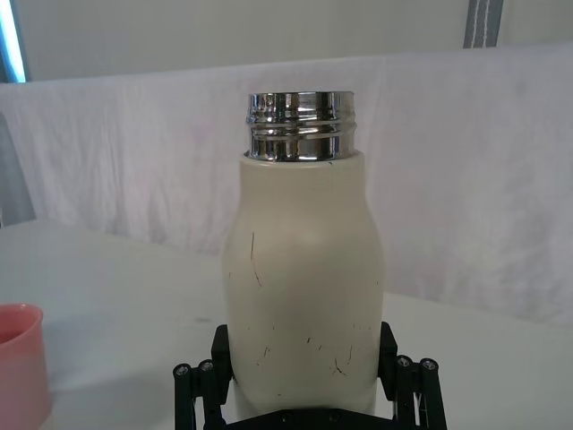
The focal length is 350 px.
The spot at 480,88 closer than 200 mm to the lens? No.
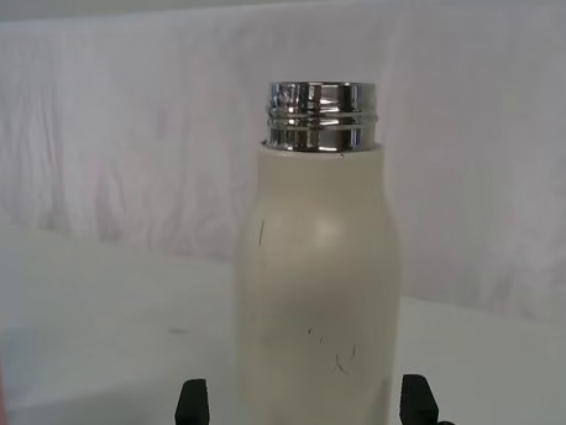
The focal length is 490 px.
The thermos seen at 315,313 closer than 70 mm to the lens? No.
